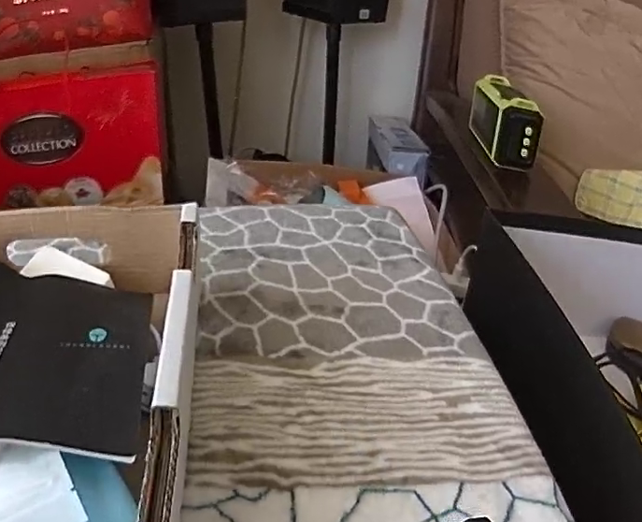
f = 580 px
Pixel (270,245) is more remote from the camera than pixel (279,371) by 121 millimeters.
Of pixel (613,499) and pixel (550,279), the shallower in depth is pixel (613,499).
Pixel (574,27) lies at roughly 920 millimeters from the camera.
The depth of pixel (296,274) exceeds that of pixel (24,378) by 176 millimeters.
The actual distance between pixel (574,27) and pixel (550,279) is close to 679 millimeters.
